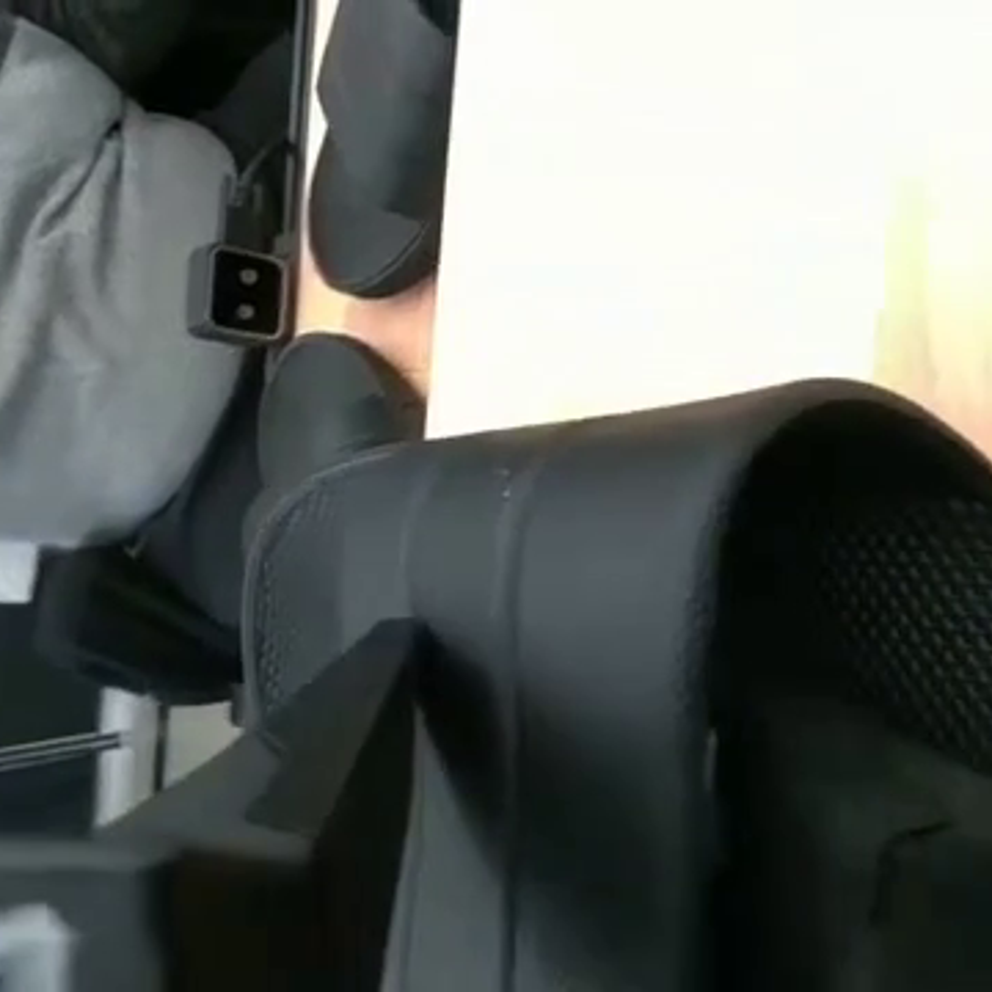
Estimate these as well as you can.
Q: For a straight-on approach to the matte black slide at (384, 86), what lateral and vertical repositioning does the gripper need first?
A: 0.036m left and 0.082m up
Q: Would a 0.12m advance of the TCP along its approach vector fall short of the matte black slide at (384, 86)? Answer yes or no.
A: yes
